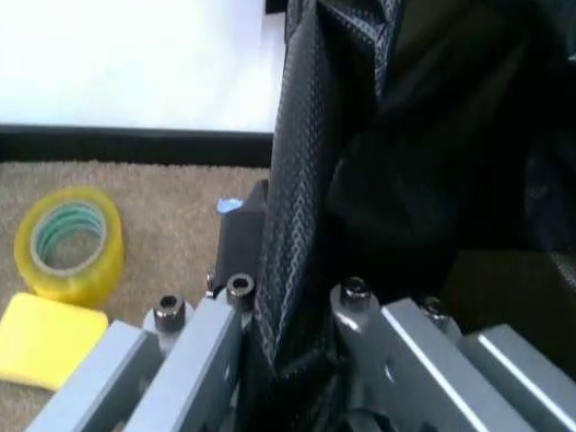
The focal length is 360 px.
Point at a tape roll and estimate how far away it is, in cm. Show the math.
Position in the image: (71, 209)
Opposite edges: (14, 247), (122, 247)
Span in the image = 122 - 14 = 108 px
Physical span: about 13.3 cm
Depth = focal length * physical span / span in the image = 360 * 13.3 / 108 = 44.3 cm
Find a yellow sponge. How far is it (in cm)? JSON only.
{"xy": [43, 338], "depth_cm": 37.7}
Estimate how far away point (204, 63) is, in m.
0.482
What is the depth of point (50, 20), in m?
0.422
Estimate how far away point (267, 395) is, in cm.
8.1
